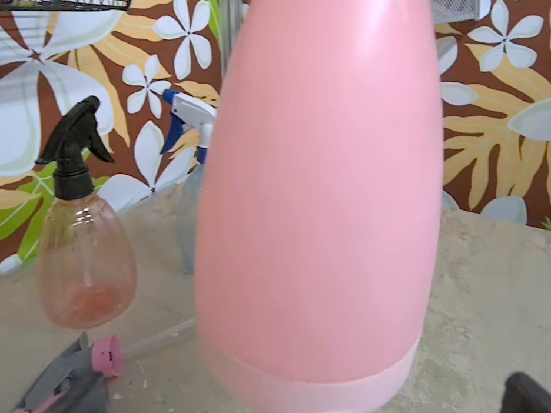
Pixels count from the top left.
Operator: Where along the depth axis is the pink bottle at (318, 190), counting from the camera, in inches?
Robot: about 4.2 in
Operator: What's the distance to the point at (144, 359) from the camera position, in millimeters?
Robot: about 378 mm
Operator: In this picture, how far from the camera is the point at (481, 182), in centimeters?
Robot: about 65.4 cm
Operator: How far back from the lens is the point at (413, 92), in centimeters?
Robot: about 10.4 cm
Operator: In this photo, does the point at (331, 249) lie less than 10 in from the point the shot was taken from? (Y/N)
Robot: Y
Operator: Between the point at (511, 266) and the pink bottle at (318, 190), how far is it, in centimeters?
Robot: about 48.7 cm
